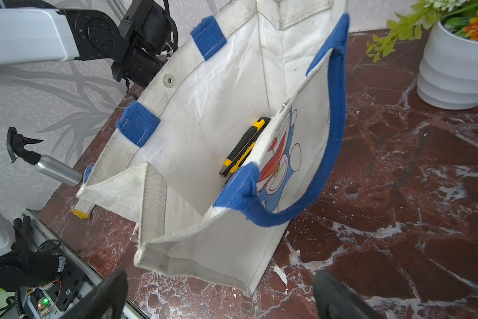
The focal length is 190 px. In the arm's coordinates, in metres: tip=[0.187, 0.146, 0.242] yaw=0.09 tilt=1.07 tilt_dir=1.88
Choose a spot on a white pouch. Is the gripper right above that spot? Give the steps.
White pouch: at (259, 63)
Spot straight below the gripper: (277, 291)
Error right in the picture: about 0.035 m (measured parallel to the ground, though from here the point appears left of the landing spot)
Error up in the picture: about 0.294 m
Picture right, in the arm's axes = (cos(yaw), sin(yaw)) = (cos(0.09), sin(0.09)) = (0.996, 0.090)
Picture up, in the arm's axes = (-sin(yaw), cos(yaw)) = (-0.090, 0.996)
Move = error right * picture right + error up * picture up = 0.035 * (0.996, 0.090) + 0.294 * (-0.090, 0.996) = (0.008, 0.296) m
Goal = tip + move = (0.187, 0.146) + (0.008, 0.296) = (0.195, 0.442) m
Distance to move = sqrt(0.008^2 + 0.296^2) = 0.296 m
Lined up (within 0.02 m)? 0.296 >= 0.02, so no
